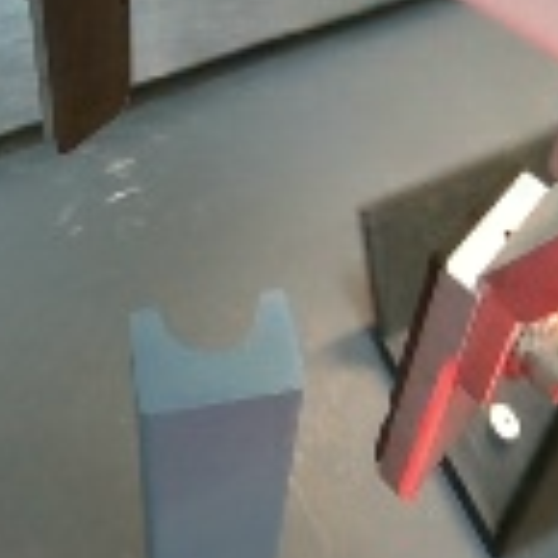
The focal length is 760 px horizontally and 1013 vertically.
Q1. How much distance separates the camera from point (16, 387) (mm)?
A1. Approximately 285 millimeters.

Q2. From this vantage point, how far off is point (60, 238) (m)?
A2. Approximately 0.328 meters.

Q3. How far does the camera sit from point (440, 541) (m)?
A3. Approximately 0.269 meters.

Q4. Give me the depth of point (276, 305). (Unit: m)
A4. Approximately 0.185 meters.

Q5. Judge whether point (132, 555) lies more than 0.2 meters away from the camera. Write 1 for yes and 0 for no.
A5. 1

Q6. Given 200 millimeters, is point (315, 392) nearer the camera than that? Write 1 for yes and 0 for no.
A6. 0

